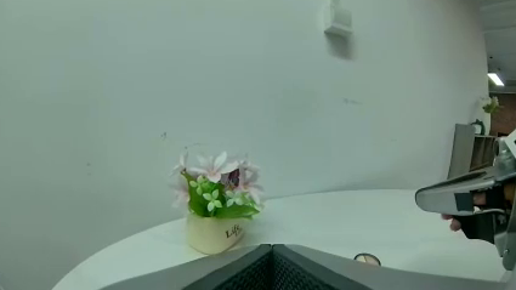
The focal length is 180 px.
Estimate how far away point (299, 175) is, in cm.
57.6
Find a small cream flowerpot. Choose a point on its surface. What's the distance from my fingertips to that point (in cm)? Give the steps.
Where the fingertips would meet: at (278, 240), depth: about 11.0 cm
Small cream flowerpot: at (210, 234), depth: about 31.2 cm
Ahead = object depth - fingertip depth = 31.2 - 11.0 = 20.2 cm
Right of the fingertips: about -10.8 cm
Down from the fingertips: about 9.0 cm
Distance = sqrt(ahead^2 + right^2 + down^2) = sqrt(20.2^2 + (-10.8)^2 + 9.0^2) = 24.6 cm
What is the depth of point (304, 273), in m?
0.076
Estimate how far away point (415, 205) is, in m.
0.475
